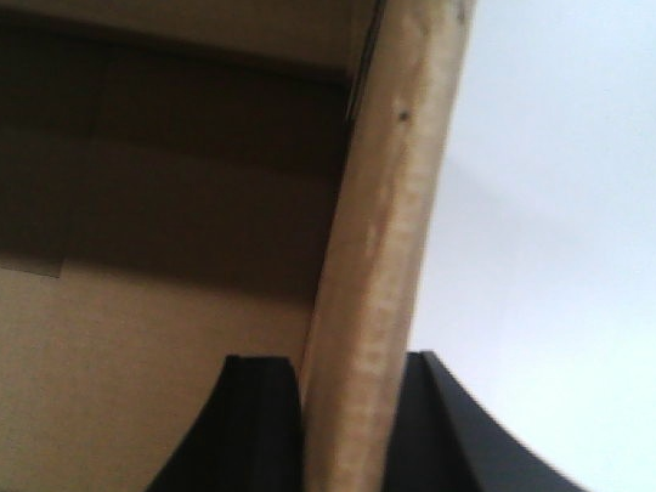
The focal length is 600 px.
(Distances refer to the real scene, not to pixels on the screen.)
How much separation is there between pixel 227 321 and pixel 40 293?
3.92 inches

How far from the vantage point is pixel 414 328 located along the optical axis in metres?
0.34

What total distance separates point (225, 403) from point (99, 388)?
0.24 metres

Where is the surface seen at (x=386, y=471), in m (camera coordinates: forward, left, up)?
(0.077, -0.007, -0.028)

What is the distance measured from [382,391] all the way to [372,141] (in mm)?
34

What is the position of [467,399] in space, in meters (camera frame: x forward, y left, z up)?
(0.092, -0.021, -0.023)

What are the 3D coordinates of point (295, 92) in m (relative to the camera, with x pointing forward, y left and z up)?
(0.327, 0.018, 0.084)

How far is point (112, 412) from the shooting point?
30.4cm

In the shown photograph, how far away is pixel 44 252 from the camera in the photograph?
1.047 ft

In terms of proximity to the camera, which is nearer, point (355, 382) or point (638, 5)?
point (355, 382)

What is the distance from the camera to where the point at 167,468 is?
8.2 cm

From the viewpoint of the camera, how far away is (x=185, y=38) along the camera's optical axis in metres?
0.31

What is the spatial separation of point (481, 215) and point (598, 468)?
150 millimetres

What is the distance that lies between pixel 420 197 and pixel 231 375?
0.05m

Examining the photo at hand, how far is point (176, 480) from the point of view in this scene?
3.04 inches

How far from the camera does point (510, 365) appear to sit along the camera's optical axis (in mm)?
342

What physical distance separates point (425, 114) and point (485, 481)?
44 mm

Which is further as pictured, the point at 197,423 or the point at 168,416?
the point at 168,416

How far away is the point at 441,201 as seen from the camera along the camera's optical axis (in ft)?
1.12

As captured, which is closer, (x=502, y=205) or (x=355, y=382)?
(x=355, y=382)

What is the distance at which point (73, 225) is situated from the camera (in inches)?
12.66
